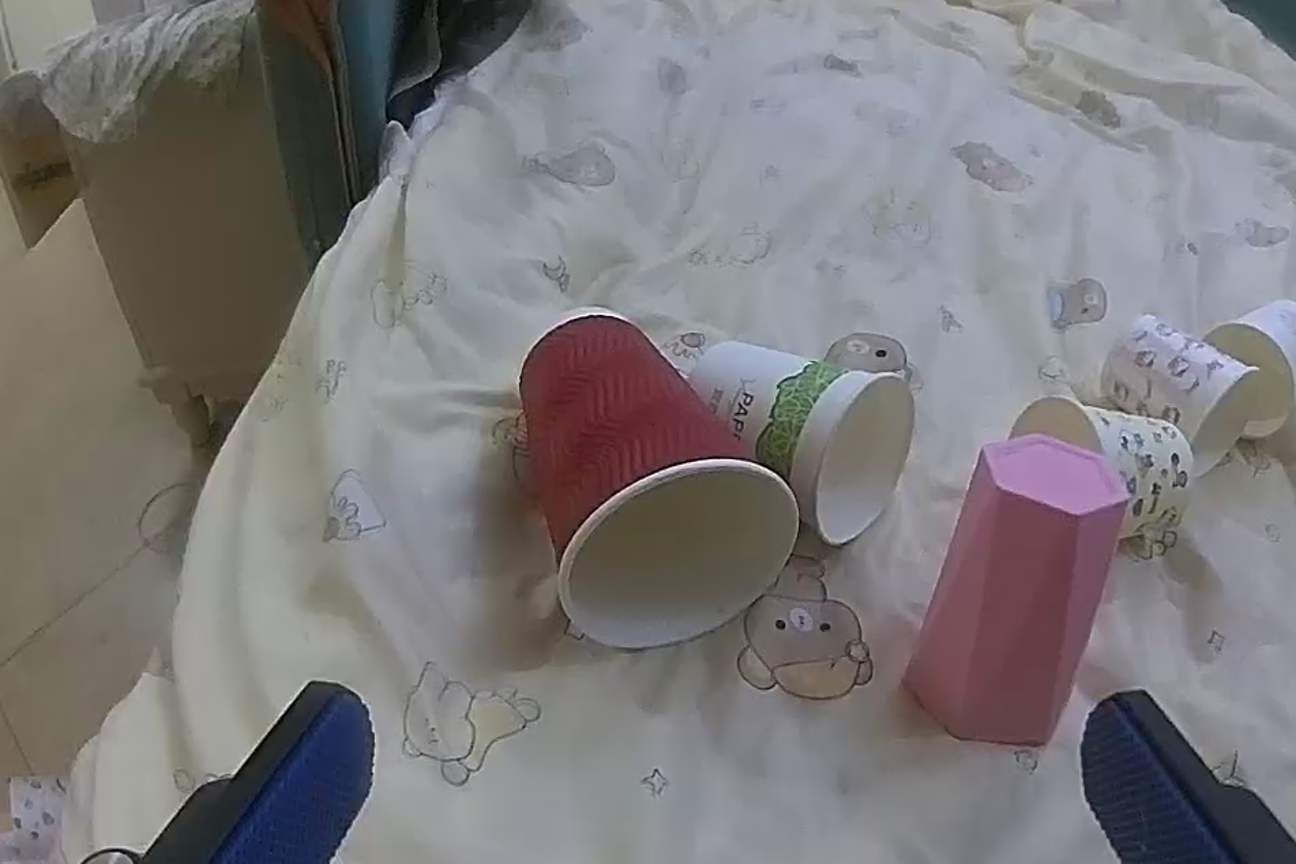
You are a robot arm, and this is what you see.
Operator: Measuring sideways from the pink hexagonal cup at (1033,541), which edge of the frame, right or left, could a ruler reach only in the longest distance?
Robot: Left.
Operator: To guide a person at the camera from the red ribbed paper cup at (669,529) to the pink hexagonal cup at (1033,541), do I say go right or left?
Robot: Right.
